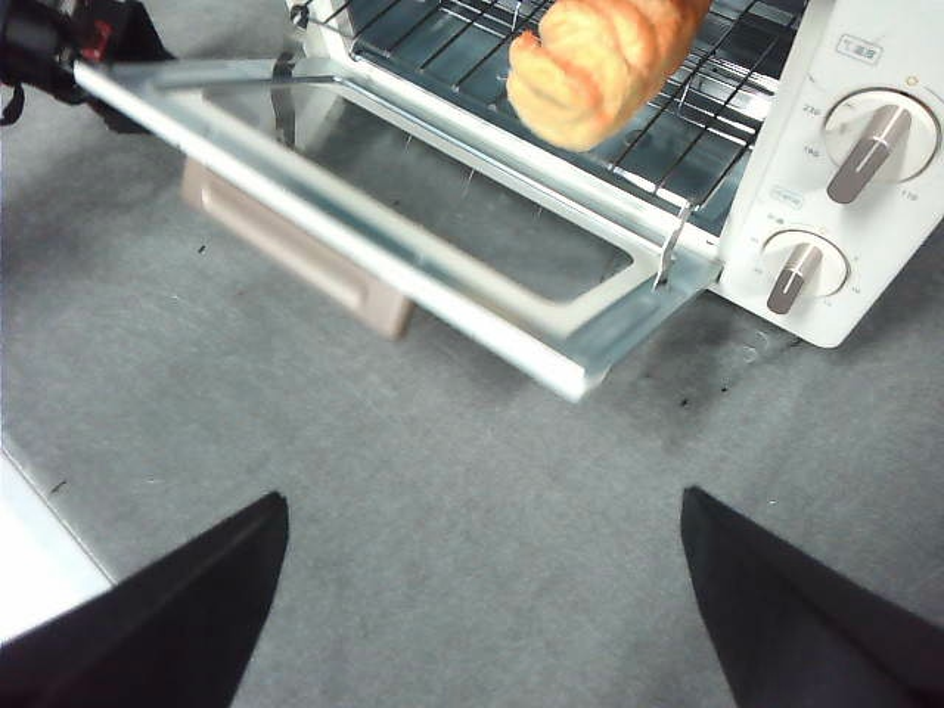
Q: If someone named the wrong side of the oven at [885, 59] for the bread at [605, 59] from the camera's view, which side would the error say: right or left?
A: right
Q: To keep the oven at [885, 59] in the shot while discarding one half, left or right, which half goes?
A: left
